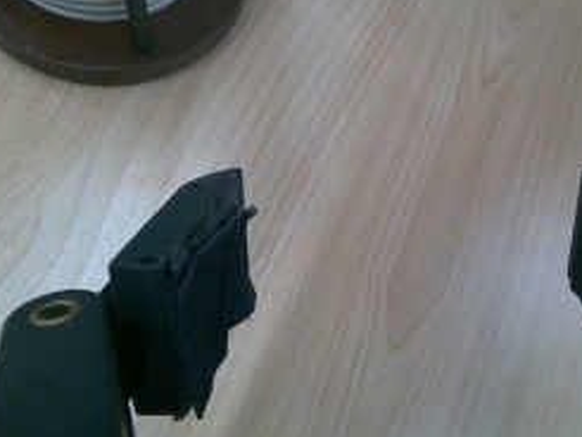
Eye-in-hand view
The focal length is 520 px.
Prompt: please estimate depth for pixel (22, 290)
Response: The depth is 175 mm.

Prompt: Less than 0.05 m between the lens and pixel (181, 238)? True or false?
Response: False.

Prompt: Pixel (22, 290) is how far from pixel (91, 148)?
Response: Approximately 53 mm.

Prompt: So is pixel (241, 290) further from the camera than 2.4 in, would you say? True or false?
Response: True.

